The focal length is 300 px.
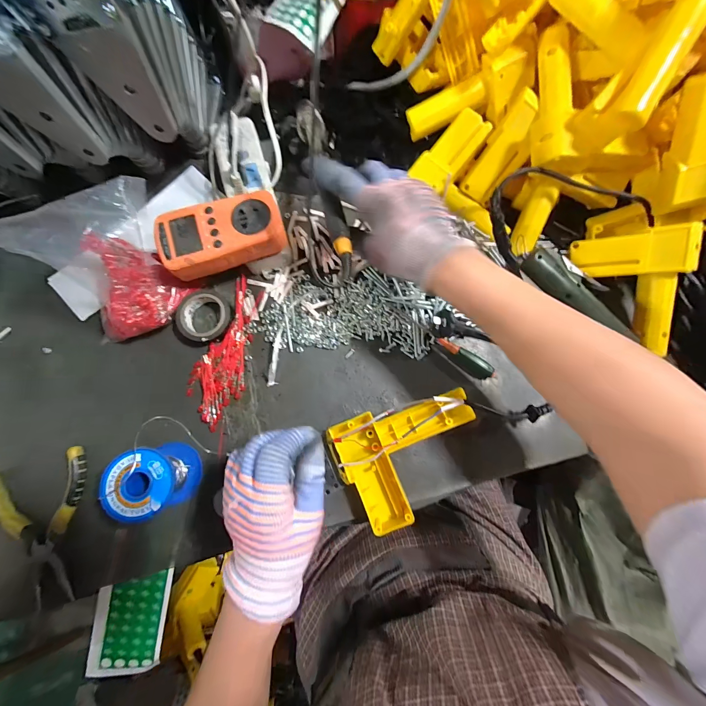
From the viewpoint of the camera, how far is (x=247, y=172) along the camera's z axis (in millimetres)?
369

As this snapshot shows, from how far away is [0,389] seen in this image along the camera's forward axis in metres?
0.341

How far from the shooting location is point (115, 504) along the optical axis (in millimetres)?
266

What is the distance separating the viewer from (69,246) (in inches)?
11.31

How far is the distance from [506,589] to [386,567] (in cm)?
13.6

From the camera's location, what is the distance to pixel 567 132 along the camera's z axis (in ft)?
0.997

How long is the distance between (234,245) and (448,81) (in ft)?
1.062

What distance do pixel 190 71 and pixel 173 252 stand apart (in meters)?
0.221

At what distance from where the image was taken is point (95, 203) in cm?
29.6

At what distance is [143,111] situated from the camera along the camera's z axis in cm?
29.9

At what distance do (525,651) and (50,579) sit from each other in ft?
1.424

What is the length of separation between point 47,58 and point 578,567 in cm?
130.8

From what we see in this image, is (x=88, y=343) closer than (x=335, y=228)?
No

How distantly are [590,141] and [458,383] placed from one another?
277 millimetres

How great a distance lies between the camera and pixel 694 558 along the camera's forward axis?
16.4 cm

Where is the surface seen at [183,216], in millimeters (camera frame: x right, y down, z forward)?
(-180, -145, 319)

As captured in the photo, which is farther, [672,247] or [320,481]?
[672,247]

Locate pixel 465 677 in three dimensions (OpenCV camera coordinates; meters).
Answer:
(0.075, 0.217, 0.201)

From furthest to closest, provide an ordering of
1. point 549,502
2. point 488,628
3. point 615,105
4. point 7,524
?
point 549,502 → point 7,524 → point 615,105 → point 488,628

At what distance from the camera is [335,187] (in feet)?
0.879

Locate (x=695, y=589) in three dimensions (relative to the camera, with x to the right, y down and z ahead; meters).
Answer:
(0.186, 0.128, 0.164)

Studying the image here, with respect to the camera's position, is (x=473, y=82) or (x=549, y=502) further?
(x=549, y=502)

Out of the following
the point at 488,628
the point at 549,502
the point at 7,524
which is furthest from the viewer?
the point at 549,502
